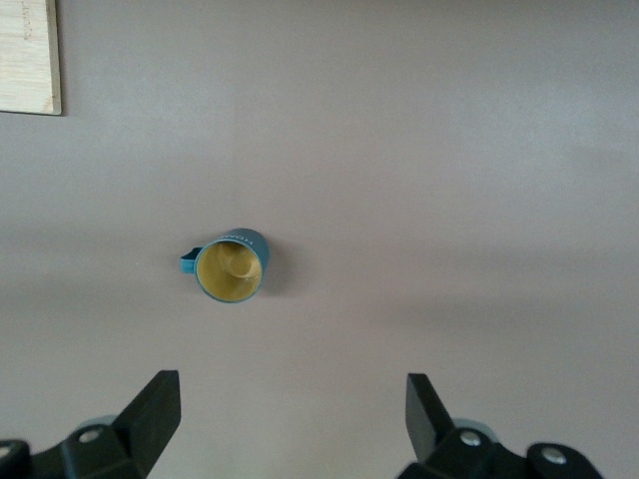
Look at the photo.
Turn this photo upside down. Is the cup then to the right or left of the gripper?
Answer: right
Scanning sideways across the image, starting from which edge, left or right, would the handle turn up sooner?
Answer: left
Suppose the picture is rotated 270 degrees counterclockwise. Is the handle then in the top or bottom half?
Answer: top
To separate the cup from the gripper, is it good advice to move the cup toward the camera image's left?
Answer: yes
